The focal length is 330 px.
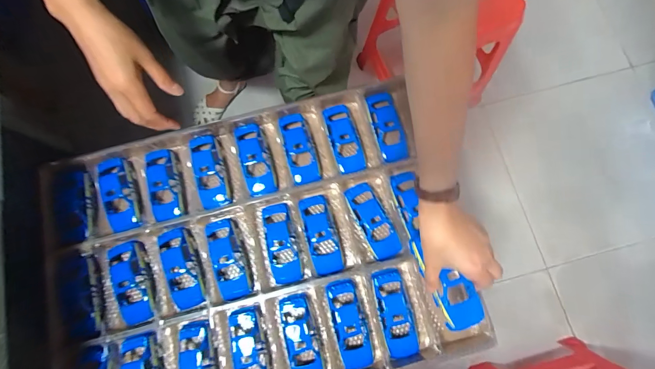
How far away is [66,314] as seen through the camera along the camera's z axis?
559mm

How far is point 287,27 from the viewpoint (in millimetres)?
516

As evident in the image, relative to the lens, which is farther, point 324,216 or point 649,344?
point 649,344

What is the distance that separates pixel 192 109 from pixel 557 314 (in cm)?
139.4

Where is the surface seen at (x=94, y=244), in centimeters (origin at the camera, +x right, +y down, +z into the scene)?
(-38.4, 9.9, 54.2)

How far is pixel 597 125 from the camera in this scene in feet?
3.860

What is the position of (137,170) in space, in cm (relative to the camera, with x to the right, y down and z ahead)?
(-34.2, -2.6, 59.0)

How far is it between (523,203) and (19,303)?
4.274 feet

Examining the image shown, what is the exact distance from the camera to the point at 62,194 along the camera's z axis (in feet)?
1.979

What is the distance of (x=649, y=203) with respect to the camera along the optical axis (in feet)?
3.607

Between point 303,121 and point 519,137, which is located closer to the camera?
point 303,121

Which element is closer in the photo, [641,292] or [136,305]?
[136,305]

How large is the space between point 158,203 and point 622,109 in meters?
1.509

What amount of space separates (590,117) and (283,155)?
120.2cm

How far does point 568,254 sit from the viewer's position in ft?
3.554

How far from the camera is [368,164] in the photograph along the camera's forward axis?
59.3 centimetres

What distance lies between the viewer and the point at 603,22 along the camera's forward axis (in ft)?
4.196

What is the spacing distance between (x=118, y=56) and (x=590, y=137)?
1424 mm

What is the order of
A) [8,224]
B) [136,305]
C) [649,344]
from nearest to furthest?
[8,224] < [136,305] < [649,344]

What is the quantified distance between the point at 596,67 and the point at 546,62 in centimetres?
17.5

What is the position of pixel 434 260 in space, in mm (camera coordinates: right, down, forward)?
(128, 90, 391)

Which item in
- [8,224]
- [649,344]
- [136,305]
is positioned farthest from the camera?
[649,344]

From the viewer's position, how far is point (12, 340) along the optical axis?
408 millimetres
